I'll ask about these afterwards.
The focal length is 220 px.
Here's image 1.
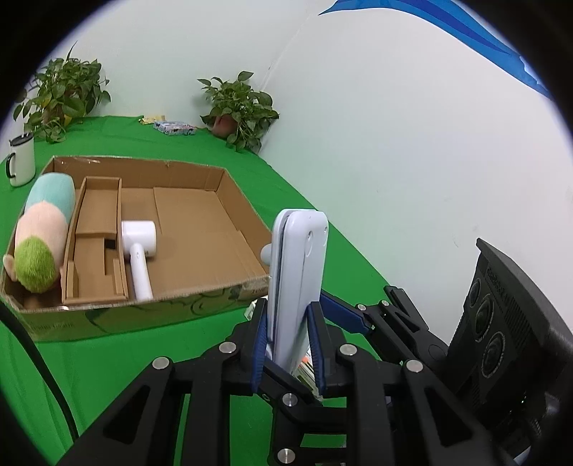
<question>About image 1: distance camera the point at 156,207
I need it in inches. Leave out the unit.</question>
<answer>15.7</answer>
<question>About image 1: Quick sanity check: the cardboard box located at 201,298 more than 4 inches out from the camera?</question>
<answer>yes</answer>
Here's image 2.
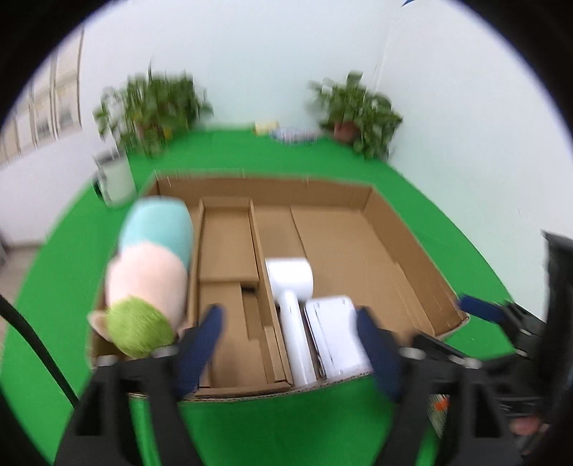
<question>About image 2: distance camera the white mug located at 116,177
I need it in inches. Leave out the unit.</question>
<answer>14.1</answer>
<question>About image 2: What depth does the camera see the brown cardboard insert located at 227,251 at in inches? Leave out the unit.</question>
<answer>10.7</answer>
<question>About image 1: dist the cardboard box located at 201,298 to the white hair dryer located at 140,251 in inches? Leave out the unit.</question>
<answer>4.5</answer>
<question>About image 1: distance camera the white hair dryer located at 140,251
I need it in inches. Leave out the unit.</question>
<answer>10.1</answer>
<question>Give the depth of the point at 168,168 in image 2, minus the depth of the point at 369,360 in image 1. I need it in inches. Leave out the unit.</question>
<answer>19.6</answer>
